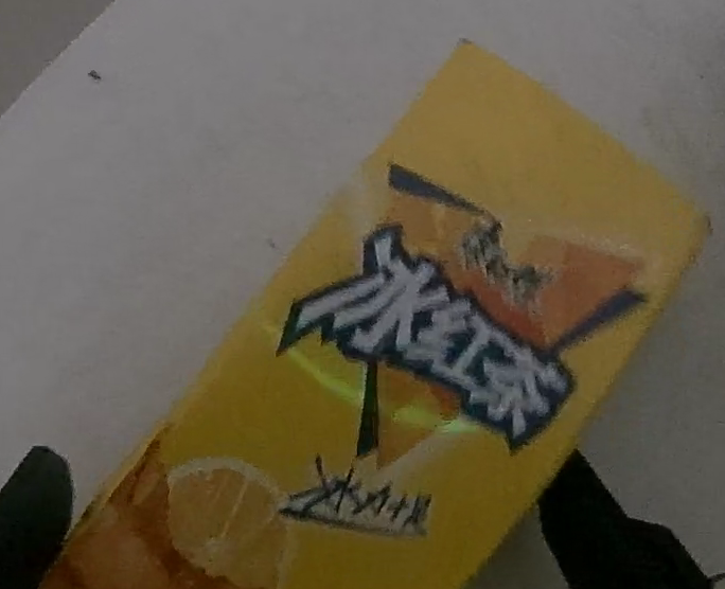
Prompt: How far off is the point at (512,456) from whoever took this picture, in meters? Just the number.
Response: 0.102

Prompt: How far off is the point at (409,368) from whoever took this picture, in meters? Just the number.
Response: 0.105

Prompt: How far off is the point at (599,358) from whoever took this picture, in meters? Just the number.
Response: 0.104

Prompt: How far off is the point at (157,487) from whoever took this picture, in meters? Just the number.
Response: 0.103

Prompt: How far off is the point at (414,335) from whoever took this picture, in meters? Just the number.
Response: 0.105

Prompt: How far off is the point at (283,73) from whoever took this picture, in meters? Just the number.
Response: 0.148

